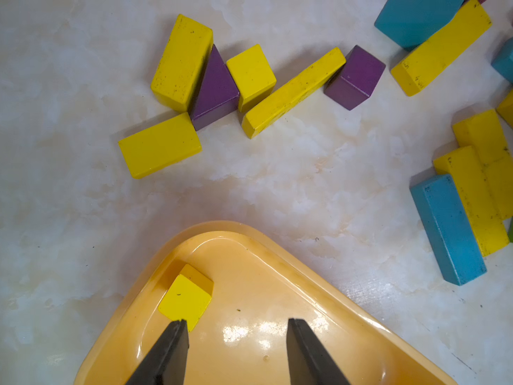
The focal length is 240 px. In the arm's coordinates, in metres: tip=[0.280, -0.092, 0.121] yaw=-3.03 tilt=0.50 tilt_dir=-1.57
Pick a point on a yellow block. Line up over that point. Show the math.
Yellow block: pixel (191, 38)
Spot straight below the gripper: (227, 268)
Offset right in the image ~ -0.028 m
Offset up in the image ~ 0.166 m
Image right, in the arm's axes = (cos(yaw), sin(yaw)) = (cos(-3.03), sin(-3.03)) = (-0.994, -0.111)
Image up, in the arm's axes = (-sin(yaw), cos(yaw)) = (0.111, -0.994)
Move = offset right * image right + offset up * image up = -0.028 * (-0.994, -0.111) + 0.166 * (0.111, -0.994) = (0.046, -0.162) m
Target = tip + move = (0.280, -0.092) + (0.046, -0.162) = (0.326, -0.254) m
Length of the move = sqrt(0.046**2 + (-0.162)**2) = 0.168 m
Lined up before moving (within 0.02 m)? 0.168 >= 0.02, so no
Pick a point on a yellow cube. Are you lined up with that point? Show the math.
Yellow cube: pixel (249, 67)
Spot straight below the gripper: (227, 268)
Offset right in the image ~ 0.016 m
Offset up in the image ~ 0.147 m
Image right, in the arm's axes = (cos(yaw), sin(yaw)) = (cos(-3.03), sin(-3.03)) = (-0.994, -0.111)
Image up, in the arm's axes = (-sin(yaw), cos(yaw)) = (0.111, -0.994)
Move = offset right * image right + offset up * image up = 0.016 * (-0.994, -0.111) + 0.147 * (0.111, -0.994) = (0.000, -0.148) m
Target = tip + move = (0.280, -0.092) + (0.000, -0.148) = (0.280, -0.240) m
Length of the move = sqrt(0.000**2 + (-0.148)**2) = 0.148 m
Lined up (within 0.02 m)? 0.148 >= 0.02, so no
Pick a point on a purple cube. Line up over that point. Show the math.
Purple cube: pixel (350, 88)
Spot straight below the gripper: (227, 268)
Offset right in the image ~ 0.099 m
Offset up in the image ~ 0.138 m
Image right, in the arm's axes = (cos(yaw), sin(yaw)) = (cos(-3.03), sin(-3.03)) = (-0.994, -0.111)
Image up, in the arm's axes = (-sin(yaw), cos(yaw)) = (0.111, -0.994)
Move = offset right * image right + offset up * image up = 0.099 * (-0.994, -0.111) + 0.138 * (0.111, -0.994) = (-0.083, -0.148) m
Target = tip + move = (0.280, -0.092) + (-0.083, -0.148) = (0.197, -0.240) m
Length of the move = sqrt((-0.083)**2 + (-0.148)**2) = 0.170 m
Lined up before moving (within 0.02 m)? 0.170 >= 0.02, so no
